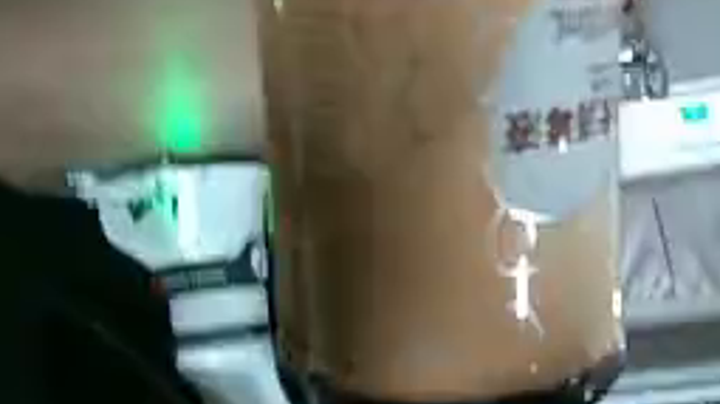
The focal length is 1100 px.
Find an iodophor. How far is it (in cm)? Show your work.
Location: (444, 153)
Endpoints: (270, 151), (616, 132)
Size in pixels = √((616 - 270)² + (151 - 132)²) = 347 px
Real size ≈ 3.9 cm
Distance = focal length × real size / size in pixels = 1100 × 3.9 / 347 = 12.4 cm
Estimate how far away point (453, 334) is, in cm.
11.6
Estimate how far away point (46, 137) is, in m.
1.002
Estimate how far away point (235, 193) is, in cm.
125.4
